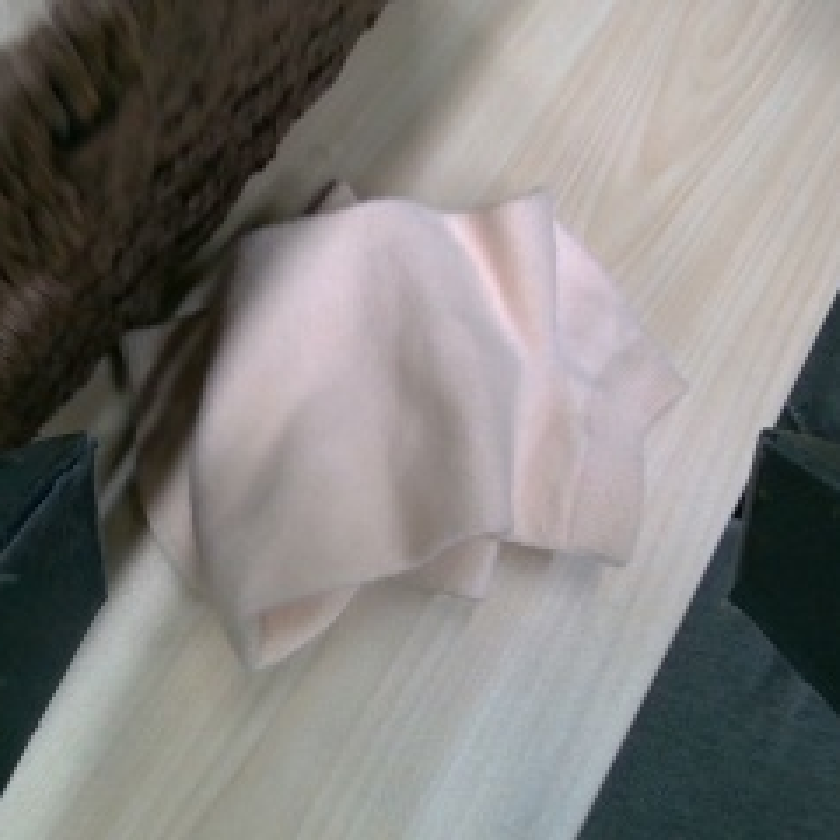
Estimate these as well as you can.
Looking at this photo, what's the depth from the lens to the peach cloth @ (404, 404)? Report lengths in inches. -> It's roughly 6.5 in from the lens.
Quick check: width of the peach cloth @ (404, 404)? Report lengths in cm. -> Best guess: 9.5 cm.
